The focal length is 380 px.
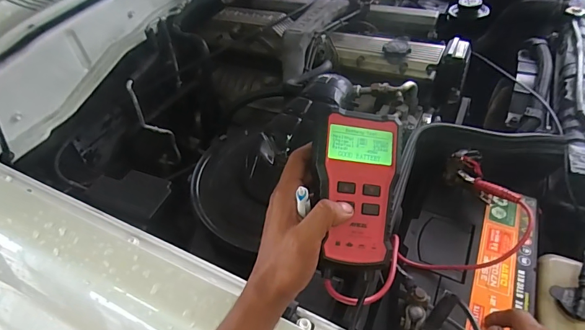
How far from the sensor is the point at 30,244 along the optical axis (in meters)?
0.46

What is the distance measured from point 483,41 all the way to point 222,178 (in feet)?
2.79

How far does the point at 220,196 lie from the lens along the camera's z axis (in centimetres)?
60.7

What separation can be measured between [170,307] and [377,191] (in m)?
0.25

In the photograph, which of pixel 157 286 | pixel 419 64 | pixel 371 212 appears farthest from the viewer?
pixel 419 64

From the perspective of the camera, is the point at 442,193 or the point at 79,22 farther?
the point at 79,22

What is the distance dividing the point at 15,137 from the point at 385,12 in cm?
98.6

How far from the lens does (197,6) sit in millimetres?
1127

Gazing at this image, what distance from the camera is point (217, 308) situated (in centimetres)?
39.4

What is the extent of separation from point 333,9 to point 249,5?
0.33 meters

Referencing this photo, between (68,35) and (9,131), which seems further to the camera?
(68,35)

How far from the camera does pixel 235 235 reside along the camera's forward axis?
0.55 m

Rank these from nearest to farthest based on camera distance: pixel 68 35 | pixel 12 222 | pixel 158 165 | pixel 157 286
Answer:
pixel 157 286
pixel 12 222
pixel 68 35
pixel 158 165

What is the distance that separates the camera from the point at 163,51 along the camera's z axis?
0.95 m

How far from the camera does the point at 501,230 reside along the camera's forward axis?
21.25 inches

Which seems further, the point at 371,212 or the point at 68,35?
the point at 68,35

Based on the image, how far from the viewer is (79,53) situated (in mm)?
820

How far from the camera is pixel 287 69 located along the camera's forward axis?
92.6 cm

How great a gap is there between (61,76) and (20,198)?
0.41 metres

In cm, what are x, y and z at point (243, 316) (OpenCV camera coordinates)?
(-4.3, 13.3, 33.7)

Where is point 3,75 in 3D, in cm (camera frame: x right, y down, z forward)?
(-52.6, -16.3, 69.8)

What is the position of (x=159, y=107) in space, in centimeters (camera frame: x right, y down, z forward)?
(-32.6, -14.2, 94.0)

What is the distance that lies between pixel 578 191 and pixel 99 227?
25.78 inches
